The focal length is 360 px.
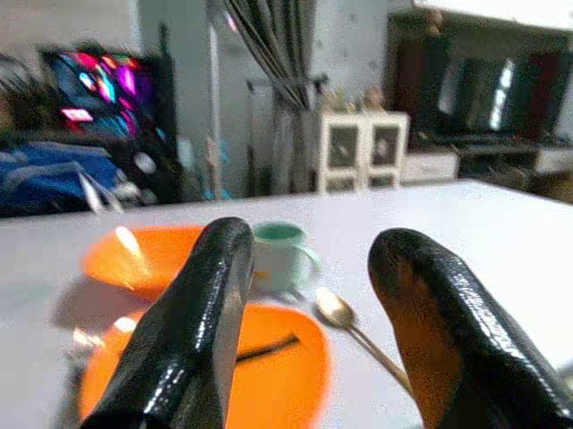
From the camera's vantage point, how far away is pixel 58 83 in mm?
1126

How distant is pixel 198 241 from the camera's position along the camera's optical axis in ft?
0.289

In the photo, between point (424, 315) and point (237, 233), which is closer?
point (424, 315)

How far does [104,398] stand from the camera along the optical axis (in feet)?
0.177

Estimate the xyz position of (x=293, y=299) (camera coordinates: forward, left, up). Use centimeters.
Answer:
(44.3, -0.8, -10.9)

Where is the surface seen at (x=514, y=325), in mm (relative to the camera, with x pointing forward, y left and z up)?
(61, -39, -19)

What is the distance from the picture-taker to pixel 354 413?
28.5cm

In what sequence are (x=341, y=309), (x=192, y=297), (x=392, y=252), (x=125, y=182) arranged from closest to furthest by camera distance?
1. (x=192, y=297)
2. (x=392, y=252)
3. (x=341, y=309)
4. (x=125, y=182)

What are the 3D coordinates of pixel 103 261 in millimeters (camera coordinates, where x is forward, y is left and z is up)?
(429, 217, -60)

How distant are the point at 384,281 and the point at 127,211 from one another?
2.572ft

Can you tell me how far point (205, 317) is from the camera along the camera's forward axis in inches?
2.39

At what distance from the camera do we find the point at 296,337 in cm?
35.1

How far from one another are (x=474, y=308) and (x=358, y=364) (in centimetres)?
30.7

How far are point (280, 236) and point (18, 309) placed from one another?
0.317 meters

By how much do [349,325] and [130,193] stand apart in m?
0.675

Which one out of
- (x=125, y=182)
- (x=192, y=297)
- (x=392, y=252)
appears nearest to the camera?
(x=192, y=297)

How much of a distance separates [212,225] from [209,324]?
0.132ft

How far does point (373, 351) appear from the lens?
35.9 cm

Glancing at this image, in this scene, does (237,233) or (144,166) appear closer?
(237,233)

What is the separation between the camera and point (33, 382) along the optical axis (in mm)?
314

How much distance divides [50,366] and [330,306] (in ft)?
0.942

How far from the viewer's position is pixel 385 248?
9.5 cm

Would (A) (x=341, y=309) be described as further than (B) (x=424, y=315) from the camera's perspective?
Yes
